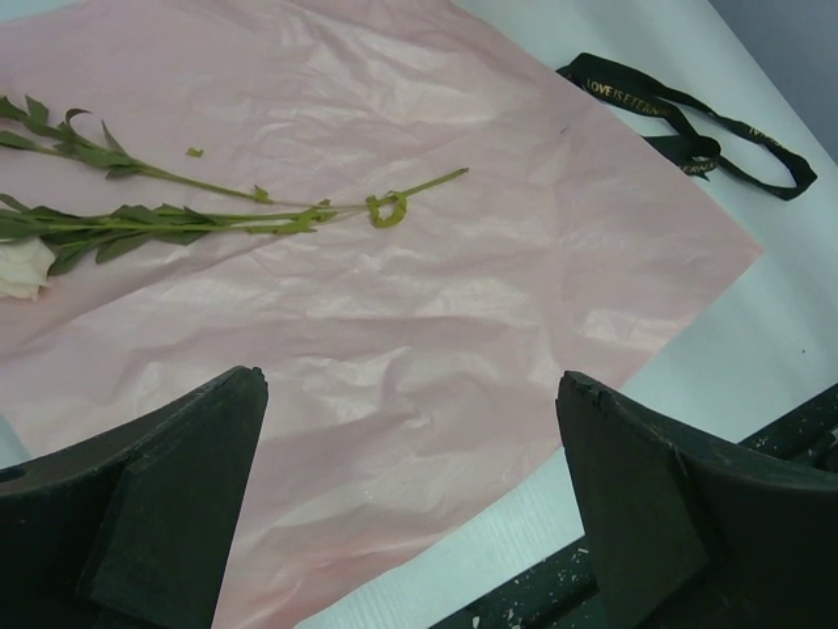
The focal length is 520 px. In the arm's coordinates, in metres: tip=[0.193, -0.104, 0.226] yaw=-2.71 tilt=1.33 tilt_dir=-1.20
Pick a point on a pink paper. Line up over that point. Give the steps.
Pink paper: at (414, 346)
Going straight down, the gripper lands at: (329, 479)
Offset right in the picture ≈ 0.057 m
Offset up in the picture ≈ 0.099 m
Picture right, in the arm's axes = (cos(yaw), sin(yaw)) = (cos(-2.71), sin(-2.71)) = (-0.908, -0.418)
Picture up, in the arm's axes = (-sin(yaw), cos(yaw)) = (0.418, -0.908)
Move = offset right · picture right + offset up · picture up = 0.057 · (-0.908, -0.418) + 0.099 · (0.418, -0.908) = (-0.010, -0.114) m
Target = tip + move = (0.193, -0.104) + (-0.010, -0.114) = (0.183, -0.218) m
Length of the move = √((-0.010)² + (-0.114)²) = 0.114 m
Lined up before moving (within 0.02 m)? 0.114 ≥ 0.02, so no
